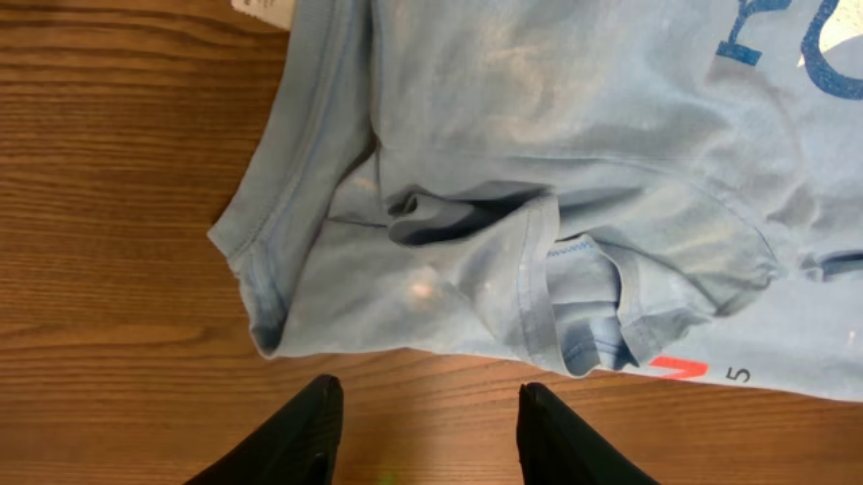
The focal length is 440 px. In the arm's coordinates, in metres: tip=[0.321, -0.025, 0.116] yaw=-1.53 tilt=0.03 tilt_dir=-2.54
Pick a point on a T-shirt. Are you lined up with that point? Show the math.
T-shirt: at (549, 190)
Going straight down, the gripper lands at: (427, 191)
Offset right in the picture ≈ 0.058 m
Offset up in the picture ≈ 0.001 m
Picture right, in the arm's axes = (cos(yaw), sin(yaw)) = (cos(-1.53), sin(-1.53)) = (0.041, -0.999)
Picture up, in the arm's axes = (-sin(yaw), cos(yaw)) = (0.999, 0.041)
Move = offset right × picture right + offset up × picture up = 0.058 × (0.041, -0.999) + 0.001 × (0.999, 0.041) = (0.003, -0.058) m
New position = tip + move = (0.321, -0.025) + (0.003, -0.058) = (0.324, -0.083) m
Length of the move = √(0.003² + (-0.058)²) = 0.058 m
Lined up (within 0.02 m)? 0.058 ≥ 0.02, so no
